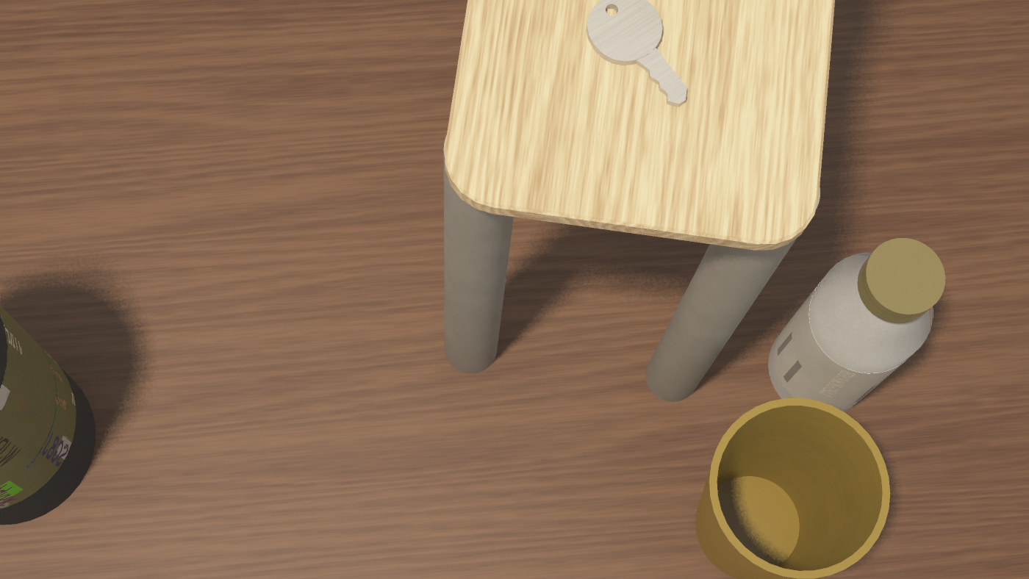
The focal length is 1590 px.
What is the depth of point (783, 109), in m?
0.50
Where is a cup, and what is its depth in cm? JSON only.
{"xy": [792, 493], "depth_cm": 70.9}
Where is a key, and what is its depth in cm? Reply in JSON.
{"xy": [634, 42], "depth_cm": 50.0}
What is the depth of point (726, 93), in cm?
50.0
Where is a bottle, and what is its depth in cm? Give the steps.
Pixel: (858, 324)
Endpoints: (817, 285), (899, 366)
Span in pixels = sqrt((899 - 817)^2 + (366 - 285)^2) = 115 px
Physical span: about 4.5 cm
Depth = focal length * physical span / span in pixels = 1590 * 4.5 / 115 = 62.2 cm
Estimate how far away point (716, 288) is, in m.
0.56
